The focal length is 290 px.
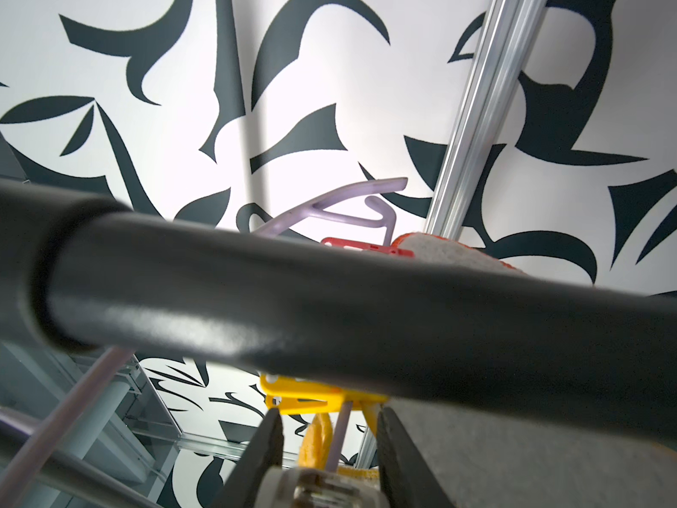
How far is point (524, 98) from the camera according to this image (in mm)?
258

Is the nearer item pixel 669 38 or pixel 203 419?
pixel 669 38

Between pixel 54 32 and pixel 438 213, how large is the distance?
414 millimetres

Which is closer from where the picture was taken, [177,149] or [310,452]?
[310,452]

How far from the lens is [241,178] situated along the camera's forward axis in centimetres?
33.2

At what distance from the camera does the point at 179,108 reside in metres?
0.30

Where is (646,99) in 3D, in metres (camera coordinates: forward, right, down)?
(0.250, 0.264, -0.123)

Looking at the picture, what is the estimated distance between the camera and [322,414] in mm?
117

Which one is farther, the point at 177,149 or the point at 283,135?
the point at 177,149

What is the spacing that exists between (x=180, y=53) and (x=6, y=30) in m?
0.17

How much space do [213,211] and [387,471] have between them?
35.0 cm

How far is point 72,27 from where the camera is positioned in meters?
0.27

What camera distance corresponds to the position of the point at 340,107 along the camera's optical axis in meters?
0.28

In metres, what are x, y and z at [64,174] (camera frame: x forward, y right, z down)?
(0.357, -0.346, -0.093)

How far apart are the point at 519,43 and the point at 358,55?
129 millimetres

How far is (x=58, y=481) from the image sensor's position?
0.638ft

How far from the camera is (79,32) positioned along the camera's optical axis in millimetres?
268

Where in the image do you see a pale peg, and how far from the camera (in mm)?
(313, 491), 67 mm
